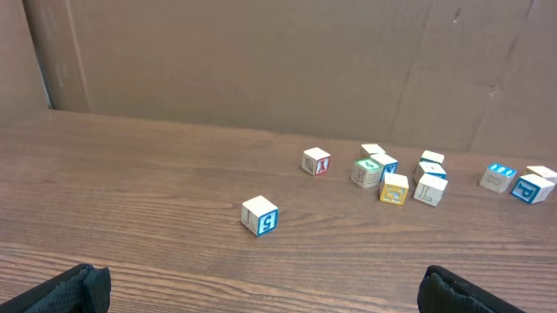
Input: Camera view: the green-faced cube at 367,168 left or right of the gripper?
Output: right
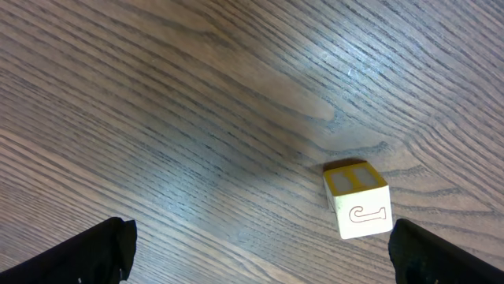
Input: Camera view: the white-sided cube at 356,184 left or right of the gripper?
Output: right
